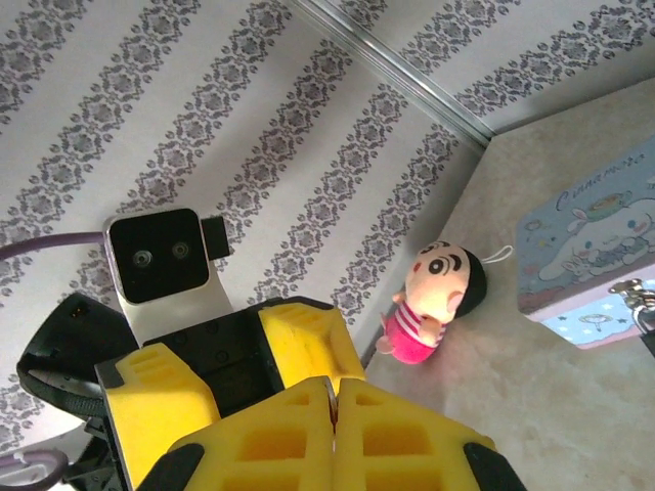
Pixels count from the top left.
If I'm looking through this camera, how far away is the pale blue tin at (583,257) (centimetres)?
33.1 cm

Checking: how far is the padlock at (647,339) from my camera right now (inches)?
11.9 in

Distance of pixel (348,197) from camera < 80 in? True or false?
true

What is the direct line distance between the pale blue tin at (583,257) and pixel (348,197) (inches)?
19.1 in

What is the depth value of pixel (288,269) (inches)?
29.6 in

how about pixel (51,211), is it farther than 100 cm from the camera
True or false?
false

